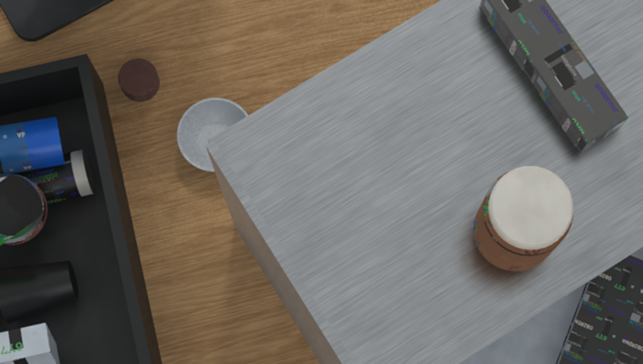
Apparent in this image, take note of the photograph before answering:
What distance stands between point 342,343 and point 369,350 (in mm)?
27

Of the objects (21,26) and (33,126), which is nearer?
(33,126)

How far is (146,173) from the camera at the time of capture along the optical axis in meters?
1.70

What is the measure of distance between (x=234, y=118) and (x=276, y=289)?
0.24 meters

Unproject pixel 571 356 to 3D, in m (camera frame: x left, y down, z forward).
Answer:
(-0.256, 0.179, 1.336)

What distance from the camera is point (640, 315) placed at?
1346mm

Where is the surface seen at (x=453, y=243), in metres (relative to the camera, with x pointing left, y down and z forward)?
(-0.127, 0.060, 1.261)

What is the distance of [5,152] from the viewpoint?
158.2 centimetres

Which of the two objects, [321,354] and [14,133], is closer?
[321,354]

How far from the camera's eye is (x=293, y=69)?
1.73 metres

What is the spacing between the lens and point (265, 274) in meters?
1.65

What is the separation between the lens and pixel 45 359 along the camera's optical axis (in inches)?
60.59

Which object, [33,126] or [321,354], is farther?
[33,126]

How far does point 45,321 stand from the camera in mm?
1648

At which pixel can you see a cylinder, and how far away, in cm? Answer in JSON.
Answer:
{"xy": [139, 80], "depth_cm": 169.4}

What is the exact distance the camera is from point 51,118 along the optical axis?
5.284 ft

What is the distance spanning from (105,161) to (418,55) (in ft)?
1.50

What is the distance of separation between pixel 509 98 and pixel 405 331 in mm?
255
